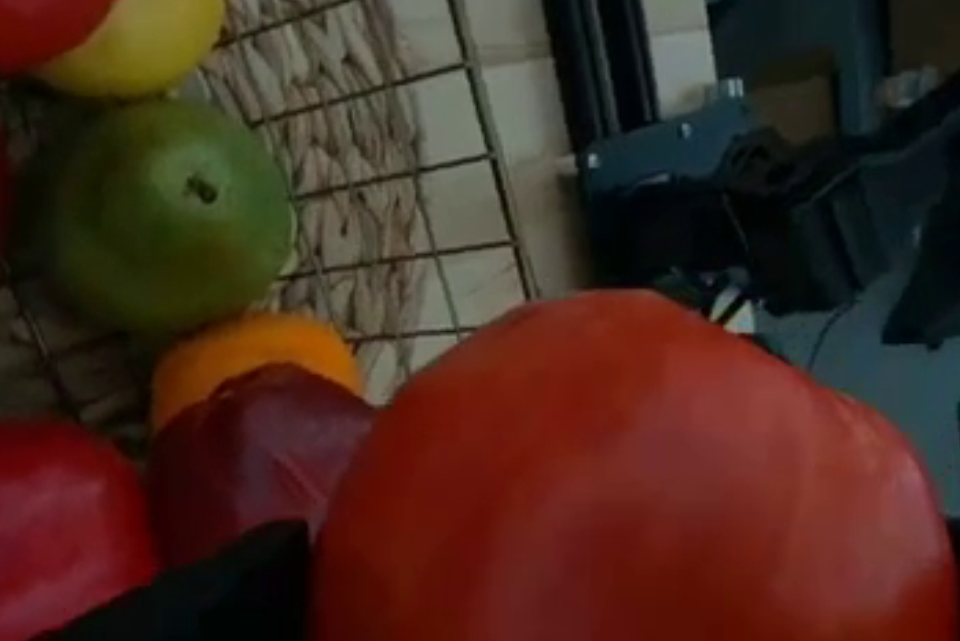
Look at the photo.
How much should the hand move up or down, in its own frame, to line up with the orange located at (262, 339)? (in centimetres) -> down 2.6 cm
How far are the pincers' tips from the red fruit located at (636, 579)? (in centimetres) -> 3.1 cm
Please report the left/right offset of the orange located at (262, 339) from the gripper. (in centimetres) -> left 10.9 cm
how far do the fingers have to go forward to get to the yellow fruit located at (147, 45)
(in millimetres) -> 187 mm
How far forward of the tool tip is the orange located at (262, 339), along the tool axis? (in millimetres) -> 195 mm
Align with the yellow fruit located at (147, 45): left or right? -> left
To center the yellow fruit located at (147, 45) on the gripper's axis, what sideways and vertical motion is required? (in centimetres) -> left 13.2 cm, up 6.7 cm
